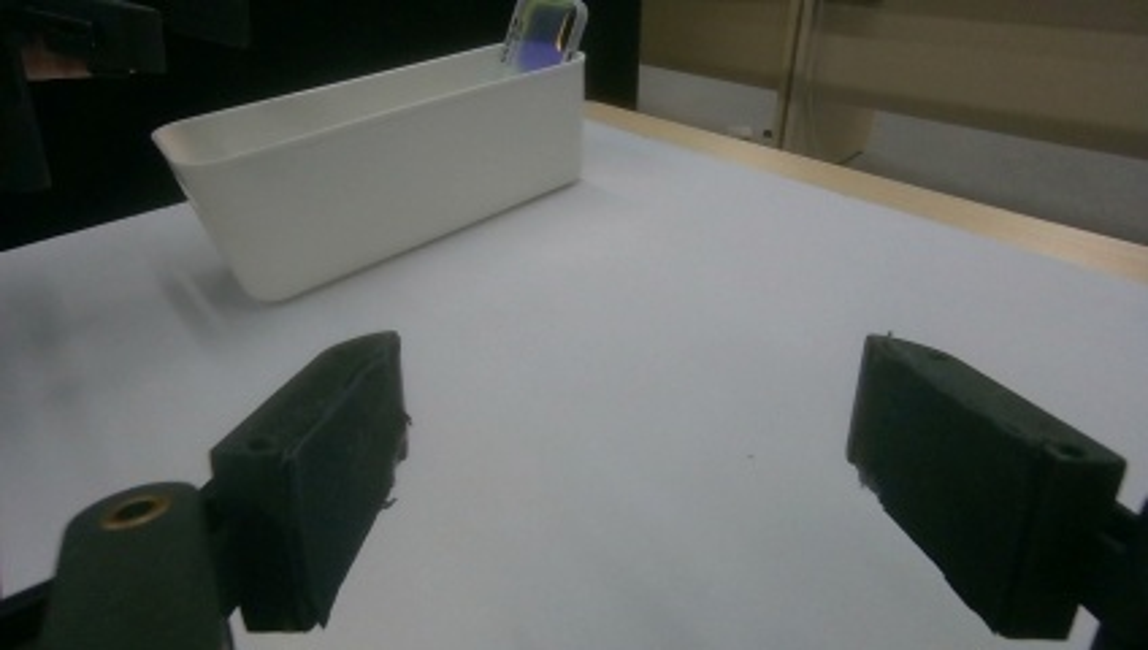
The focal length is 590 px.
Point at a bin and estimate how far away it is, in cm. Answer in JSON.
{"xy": [393, 163], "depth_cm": 35.4}
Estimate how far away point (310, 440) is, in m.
0.067
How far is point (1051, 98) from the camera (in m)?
1.257
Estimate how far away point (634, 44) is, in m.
1.206
